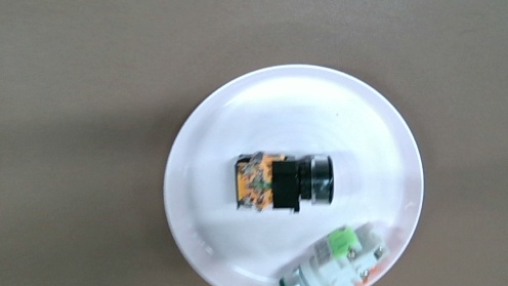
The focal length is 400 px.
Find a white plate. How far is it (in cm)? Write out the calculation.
Pixel: (295, 110)
Edge pixels: (164, 187), (422, 187)
Size in the image = 422 − 164 = 258 px
Physical size ≈ 18.4 cm
Distance = focal length × physical size ÷ size in the image = 400 × 18.4 ÷ 258 = 28.5 cm
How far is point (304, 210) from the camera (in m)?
0.304
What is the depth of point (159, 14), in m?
0.268
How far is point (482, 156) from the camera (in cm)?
29.9
